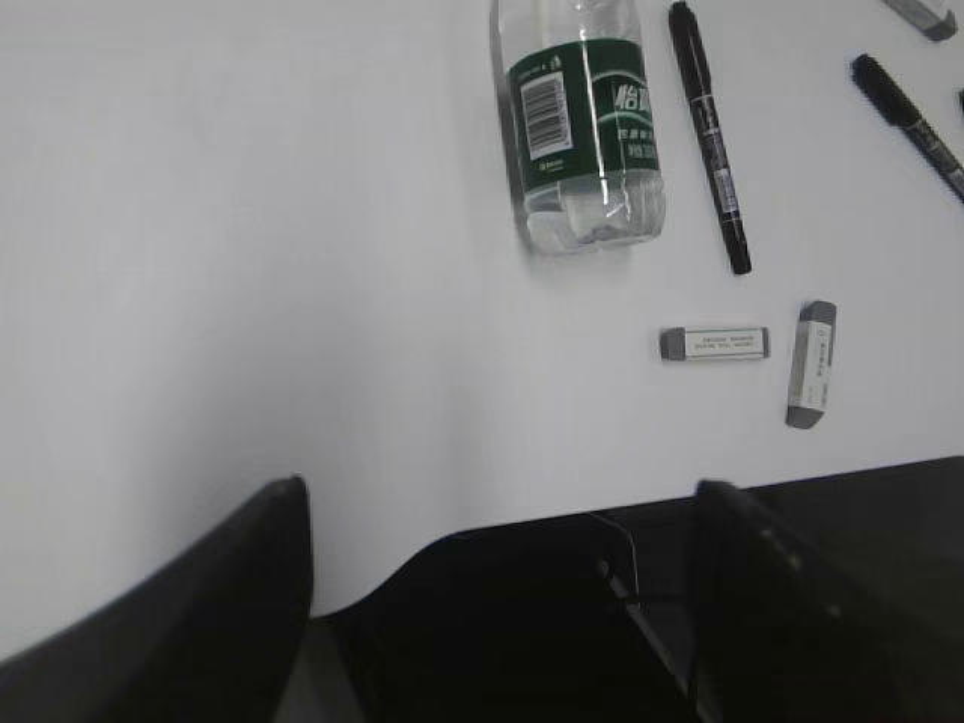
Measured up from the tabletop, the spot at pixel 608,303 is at 0 millimeters.
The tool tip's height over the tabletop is 196 millimeters.
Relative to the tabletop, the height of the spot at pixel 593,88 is 55 millimeters.
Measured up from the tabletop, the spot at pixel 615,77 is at 57 millimeters.
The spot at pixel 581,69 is 54 millimeters above the tabletop.
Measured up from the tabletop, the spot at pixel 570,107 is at 51 millimeters.
